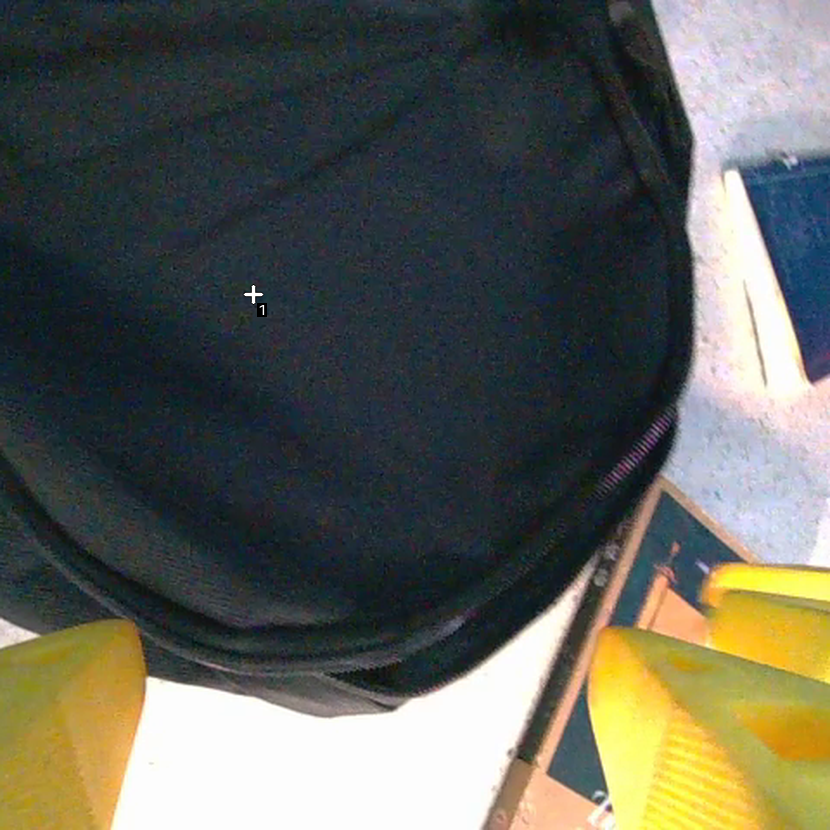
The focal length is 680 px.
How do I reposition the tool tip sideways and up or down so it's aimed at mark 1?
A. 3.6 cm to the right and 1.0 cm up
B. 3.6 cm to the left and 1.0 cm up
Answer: B
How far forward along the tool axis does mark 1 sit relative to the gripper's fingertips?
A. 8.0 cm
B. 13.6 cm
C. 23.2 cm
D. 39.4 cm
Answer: B
